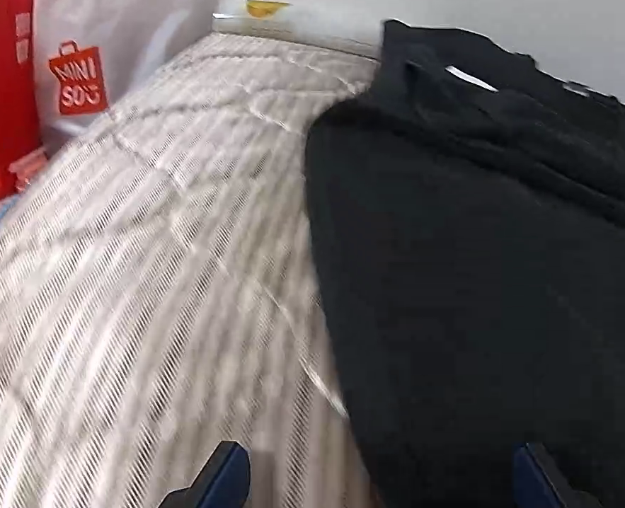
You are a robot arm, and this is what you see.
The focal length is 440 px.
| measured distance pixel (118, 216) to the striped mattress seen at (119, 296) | 5.4 cm |
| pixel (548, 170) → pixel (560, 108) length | 24.0 cm |
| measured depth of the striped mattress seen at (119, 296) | 15.5 cm |
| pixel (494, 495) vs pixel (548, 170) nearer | pixel (494, 495) |
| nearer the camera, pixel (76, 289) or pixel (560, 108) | pixel (76, 289) |
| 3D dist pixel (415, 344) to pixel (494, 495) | 6.1 cm |
